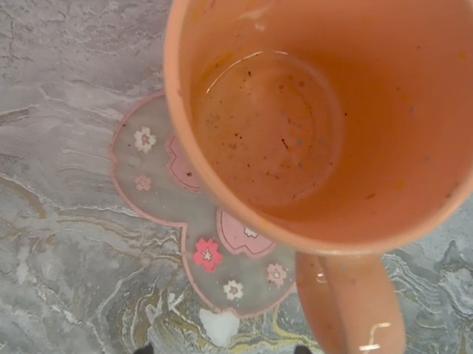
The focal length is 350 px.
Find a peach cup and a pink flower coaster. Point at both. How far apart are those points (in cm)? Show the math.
Peach cup: pixel (333, 67), depth ≈ 16.6 cm
Pink flower coaster: pixel (161, 163), depth ≈ 17.9 cm
Difference in the image plane ≈ 9.5 cm
Depth difference = 17.9 − 16.6 = 1.3 cm
Total distance = √(difference in the image plane² + depth difference²) = √(9.5² + 1.3²) = 9.6 cm
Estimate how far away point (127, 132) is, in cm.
17.8
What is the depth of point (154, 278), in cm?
17.7
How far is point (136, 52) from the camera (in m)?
0.18
